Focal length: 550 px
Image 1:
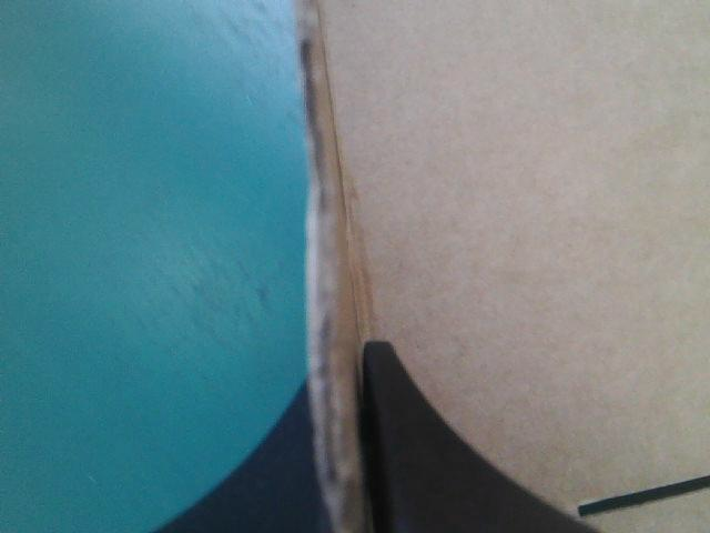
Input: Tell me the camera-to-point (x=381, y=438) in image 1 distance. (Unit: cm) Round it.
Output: 8 cm from the camera.
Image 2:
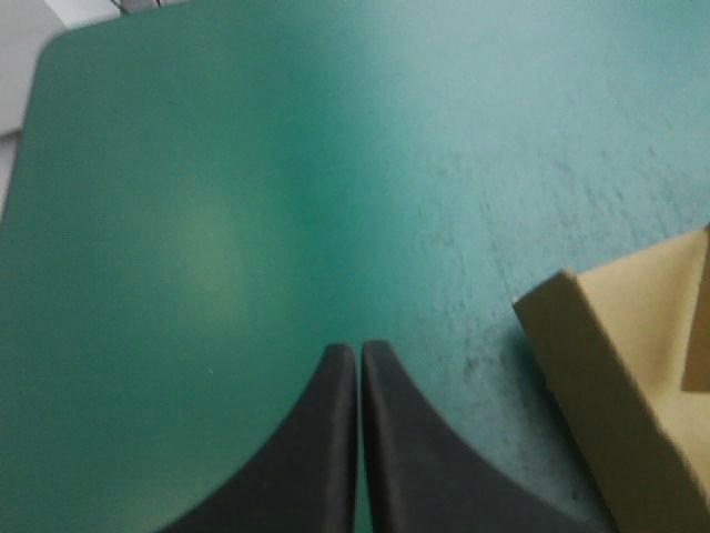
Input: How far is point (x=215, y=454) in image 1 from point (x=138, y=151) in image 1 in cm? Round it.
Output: It's about 16 cm.
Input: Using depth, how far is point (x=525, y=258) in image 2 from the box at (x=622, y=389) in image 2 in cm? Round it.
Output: Approximately 12 cm.
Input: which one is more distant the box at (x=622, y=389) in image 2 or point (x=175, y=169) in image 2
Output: My answer is point (x=175, y=169) in image 2.
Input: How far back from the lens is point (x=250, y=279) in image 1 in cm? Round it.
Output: Looks like 27 cm.
